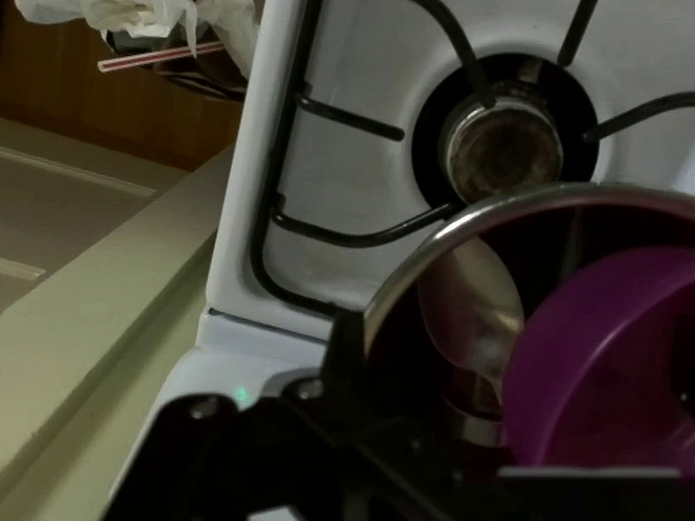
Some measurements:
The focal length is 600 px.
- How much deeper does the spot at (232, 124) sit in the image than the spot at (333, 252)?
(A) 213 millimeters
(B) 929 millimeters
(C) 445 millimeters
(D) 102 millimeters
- (B) 929 millimeters
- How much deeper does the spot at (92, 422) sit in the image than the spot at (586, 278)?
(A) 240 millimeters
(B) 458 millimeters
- (A) 240 millimeters
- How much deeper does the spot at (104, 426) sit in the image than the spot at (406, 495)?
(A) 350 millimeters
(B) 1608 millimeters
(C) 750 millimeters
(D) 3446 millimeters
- (A) 350 millimeters
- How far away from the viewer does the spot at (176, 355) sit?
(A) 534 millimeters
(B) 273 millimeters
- (A) 534 millimeters
